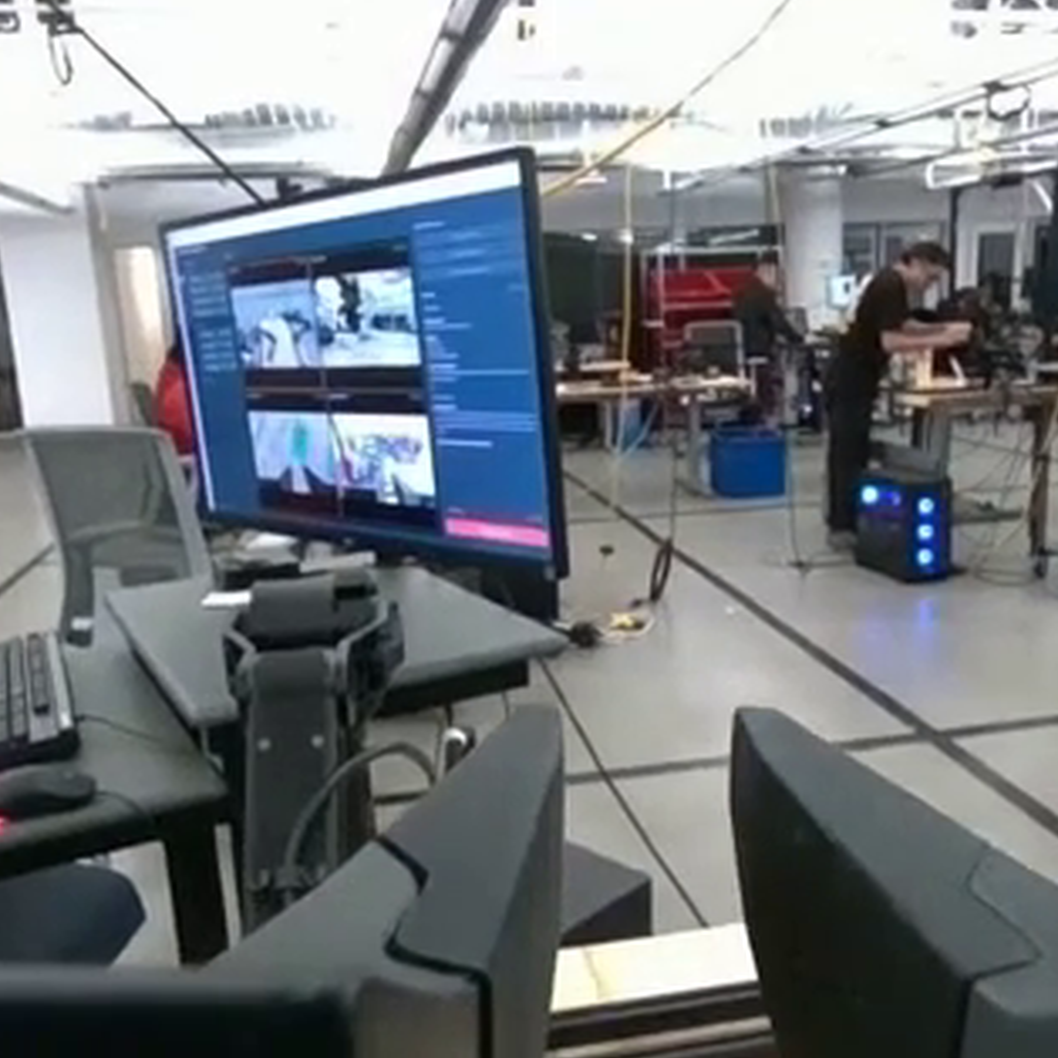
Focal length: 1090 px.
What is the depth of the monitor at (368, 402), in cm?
123.8
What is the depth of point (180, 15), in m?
4.680
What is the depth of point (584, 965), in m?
0.914
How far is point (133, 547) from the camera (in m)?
2.703
